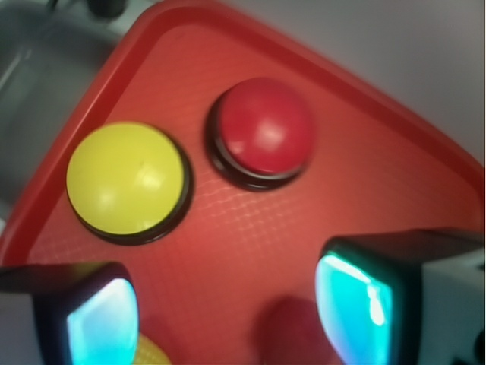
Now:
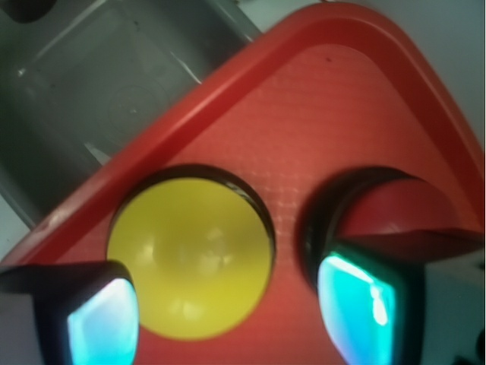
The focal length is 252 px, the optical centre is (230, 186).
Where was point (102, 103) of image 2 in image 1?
[40, 135]
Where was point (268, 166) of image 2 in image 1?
[166, 117]
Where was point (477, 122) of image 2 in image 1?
[309, 37]
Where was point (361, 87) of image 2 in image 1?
[209, 45]
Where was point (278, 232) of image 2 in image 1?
[190, 157]
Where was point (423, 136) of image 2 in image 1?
[265, 60]
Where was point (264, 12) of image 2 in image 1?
[126, 24]
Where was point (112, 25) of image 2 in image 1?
[28, 77]
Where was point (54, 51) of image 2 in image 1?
out of view
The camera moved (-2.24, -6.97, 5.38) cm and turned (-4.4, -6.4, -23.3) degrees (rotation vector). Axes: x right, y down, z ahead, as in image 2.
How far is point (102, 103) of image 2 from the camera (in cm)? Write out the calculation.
In image 1: (40, 135)
Lens distortion: too large to triangulate
Estimated depth: about 19.6 cm
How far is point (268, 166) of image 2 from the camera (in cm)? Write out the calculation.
In image 1: (166, 117)
Lens distortion: small
Without the rotation = (166, 117) rotated by (4.4, 6.4, 23.3) degrees = (230, 83)
Parallax in y = 83 - 166 = -83 px
Pixels from centre = 83 - 186 = -103 px
Depth = (focal length * move down - pixels from centre * move ahead) / parallax = (252 * (-6.97) - (-103) * 5.38) / (-83) = (-1756.44 - (-554.14)) / (-83) = -1202.3 / (-83) = 14.5 cm
